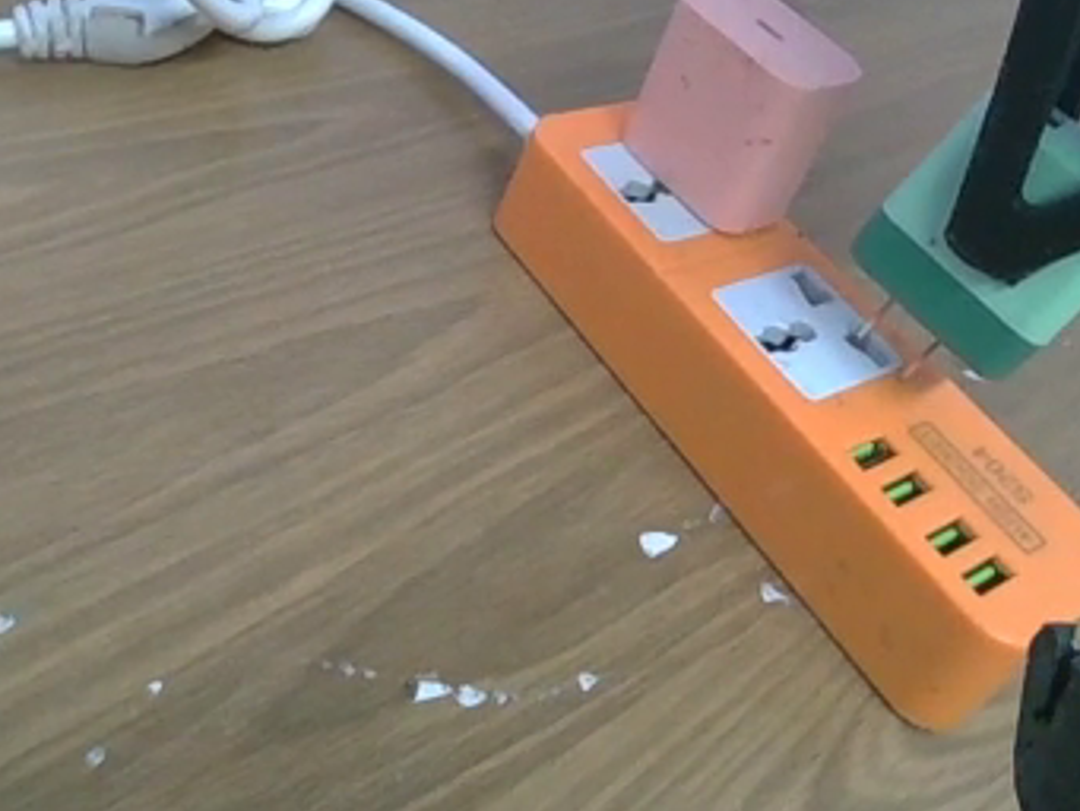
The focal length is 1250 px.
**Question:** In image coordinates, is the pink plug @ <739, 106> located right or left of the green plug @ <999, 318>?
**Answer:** Left

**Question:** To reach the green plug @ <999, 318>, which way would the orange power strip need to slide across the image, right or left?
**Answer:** Right

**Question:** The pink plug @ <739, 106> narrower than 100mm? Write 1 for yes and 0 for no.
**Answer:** 1

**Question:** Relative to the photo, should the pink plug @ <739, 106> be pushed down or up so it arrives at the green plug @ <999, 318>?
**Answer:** Down

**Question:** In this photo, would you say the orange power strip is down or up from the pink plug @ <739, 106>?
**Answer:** Down

